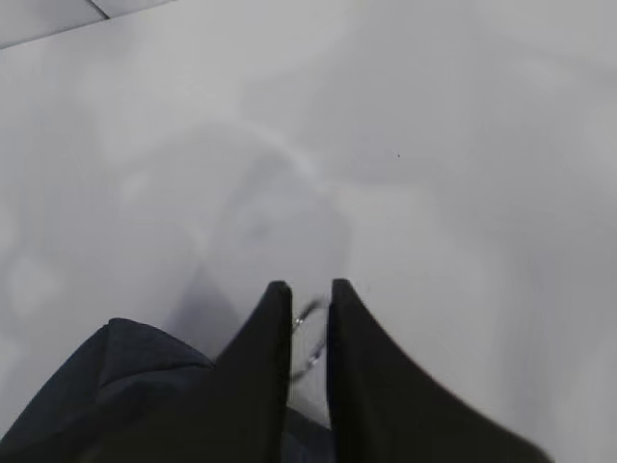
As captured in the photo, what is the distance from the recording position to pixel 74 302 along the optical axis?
0.970 ft

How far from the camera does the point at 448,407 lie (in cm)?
6.8

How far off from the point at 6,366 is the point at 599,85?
1.228 ft

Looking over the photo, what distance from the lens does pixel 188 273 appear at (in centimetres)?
27.7

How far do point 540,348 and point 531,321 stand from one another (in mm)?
12

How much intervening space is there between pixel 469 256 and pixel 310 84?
13.6 centimetres

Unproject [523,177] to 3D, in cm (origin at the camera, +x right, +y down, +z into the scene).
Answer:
(10.5, -1.8, 23.6)

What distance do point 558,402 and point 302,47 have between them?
23.3cm

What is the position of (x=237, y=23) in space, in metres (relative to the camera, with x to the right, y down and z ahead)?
(-0.048, -0.125, 0.312)

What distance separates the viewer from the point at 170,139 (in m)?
0.30

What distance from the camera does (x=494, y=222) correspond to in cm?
23.4

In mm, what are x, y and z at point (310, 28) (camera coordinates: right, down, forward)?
(0, -115, 294)

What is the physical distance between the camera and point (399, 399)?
7.1 centimetres

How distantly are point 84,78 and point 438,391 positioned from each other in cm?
34.5

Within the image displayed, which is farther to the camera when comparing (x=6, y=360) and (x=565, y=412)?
(x=6, y=360)

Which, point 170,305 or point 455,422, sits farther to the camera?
point 170,305

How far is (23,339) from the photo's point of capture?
0.983ft

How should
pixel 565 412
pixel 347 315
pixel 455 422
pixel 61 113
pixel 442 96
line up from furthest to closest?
pixel 61 113 > pixel 442 96 > pixel 565 412 > pixel 347 315 > pixel 455 422

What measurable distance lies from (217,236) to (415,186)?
11.7cm

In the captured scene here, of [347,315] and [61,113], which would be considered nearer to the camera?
[347,315]

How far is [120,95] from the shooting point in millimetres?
327

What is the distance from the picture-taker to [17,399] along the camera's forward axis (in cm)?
29.0

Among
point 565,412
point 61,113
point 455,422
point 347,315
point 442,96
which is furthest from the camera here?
point 61,113
